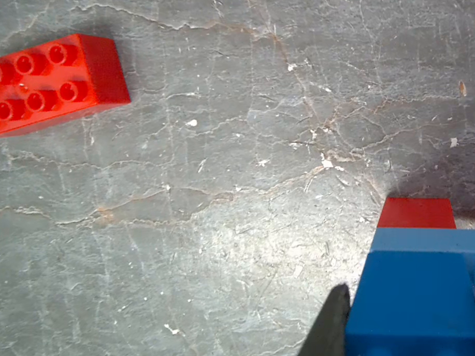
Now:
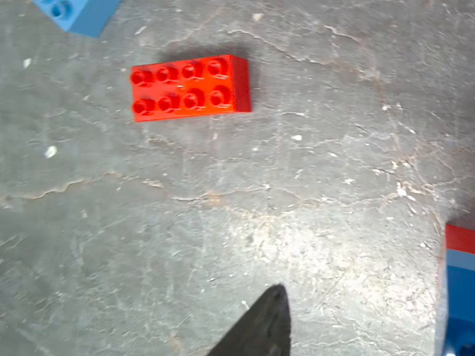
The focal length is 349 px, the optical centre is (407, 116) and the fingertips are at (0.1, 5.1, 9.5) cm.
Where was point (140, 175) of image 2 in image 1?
[10, 203]
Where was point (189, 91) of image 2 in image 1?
[33, 89]
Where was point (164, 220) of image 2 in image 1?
[52, 251]
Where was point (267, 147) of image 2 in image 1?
[158, 141]
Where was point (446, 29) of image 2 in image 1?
out of view
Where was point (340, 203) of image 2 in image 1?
[257, 190]
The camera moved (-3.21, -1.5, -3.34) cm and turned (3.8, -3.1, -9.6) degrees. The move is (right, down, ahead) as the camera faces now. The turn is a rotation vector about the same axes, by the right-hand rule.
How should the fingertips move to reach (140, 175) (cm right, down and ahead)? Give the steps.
Same point in image 1: (10, 203)
Lens distortion: small
Corrected for the turn = (10, 203) rotated by (-3.8, 3.1, 9.6) degrees = (36, 159)
Shift in x = 36 - 140 = -104 px
Pixels from centre = 36 - 407 = -371 px
Depth = (focal length · move right - pixels from centre · move ahead) / shift = (349 · (-3.21) - (-371) · (-3.34)) / (-104) = (-1120.29 - 1239.14) / (-104) = -2359.43 / (-104) = 22.7 cm
Right of the camera ≈ -17.4 cm
Down from the camera ≈ 3.6 cm
From the fingertips = (right, down, depth) - fingertips = (-17.4, 3.6, 22.7) - (0.1, 5.1, 9.5) = (-17.5, -1.5, 13.2) cm
Would the fingertips close on that exact spot? no
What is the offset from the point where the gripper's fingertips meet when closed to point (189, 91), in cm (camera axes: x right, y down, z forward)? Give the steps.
Same point in image 1: (33, 89)
Lens distortion: small
Corrected for the turn = (33, 89) rotated by (-3.8, 3.1, 9.6) degrees = (81, 56)
Shift in x = 81 - 189 = -108 px
Pixels from centre = 81 - 407 = -326 px
Depth = (focal length · move right - pixels from centre · move ahead) / shift = (349 · (-3.21) - (-326) · (-3.34)) / (-108) = (-1120.29 - 1088.84) / (-108) = -2209.13 / (-108) = 20.5 cm
Right of the camera ≈ -12.8 cm
Down from the camera ≈ -1.3 cm
From the fingertips = (right, down, depth) - fingertips = (-12.8, -1.3, 20.5) - (0.1, 5.1, 9.5) = (-12.9, -6.4, 11.0) cm
Would the fingertips close on that exact spot? no
